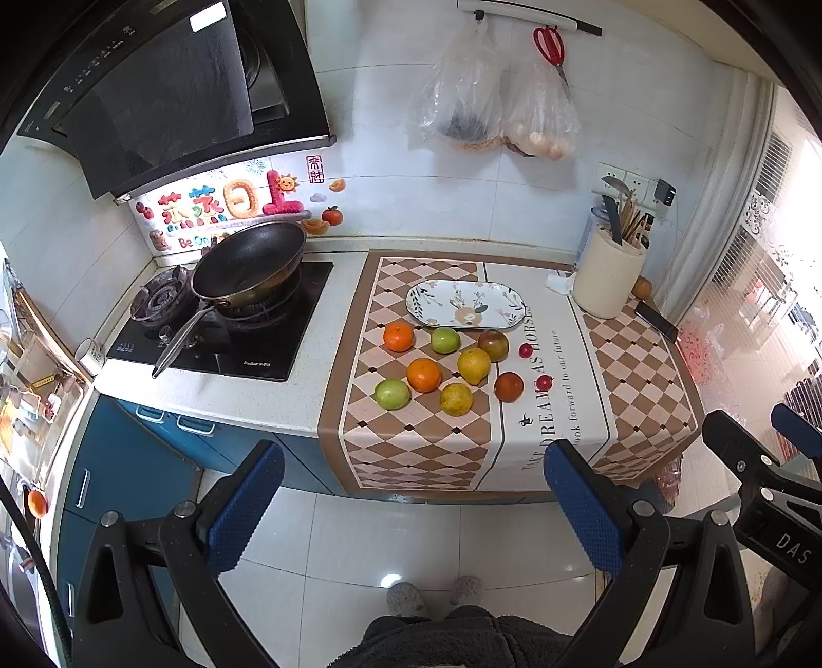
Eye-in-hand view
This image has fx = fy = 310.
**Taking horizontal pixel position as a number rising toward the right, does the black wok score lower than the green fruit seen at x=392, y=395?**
yes

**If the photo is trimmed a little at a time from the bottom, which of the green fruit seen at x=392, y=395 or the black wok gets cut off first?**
the green fruit

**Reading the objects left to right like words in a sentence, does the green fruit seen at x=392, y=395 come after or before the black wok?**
after

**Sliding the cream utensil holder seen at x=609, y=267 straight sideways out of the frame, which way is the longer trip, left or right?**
left

